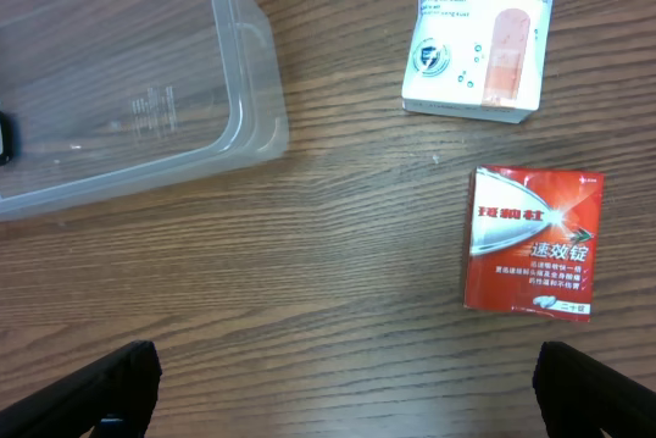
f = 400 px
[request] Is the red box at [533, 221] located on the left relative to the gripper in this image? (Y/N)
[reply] N.
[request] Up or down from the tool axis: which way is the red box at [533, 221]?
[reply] To aim directly at the red box at [533, 221], the end effector must shift, in its own frame, down.
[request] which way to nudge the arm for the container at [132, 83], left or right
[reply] Easy: left.
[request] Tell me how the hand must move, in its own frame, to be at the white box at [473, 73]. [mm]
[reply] Move the gripper 75mm right, 52mm up and 170mm forward.
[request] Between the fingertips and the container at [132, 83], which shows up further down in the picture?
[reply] The fingertips are further down in the picture.
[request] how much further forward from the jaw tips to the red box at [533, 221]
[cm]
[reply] 13.6cm along the approach axis.
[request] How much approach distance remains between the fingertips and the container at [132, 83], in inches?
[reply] About 10.4in, forward only.
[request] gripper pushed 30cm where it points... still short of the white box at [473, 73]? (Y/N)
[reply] N.
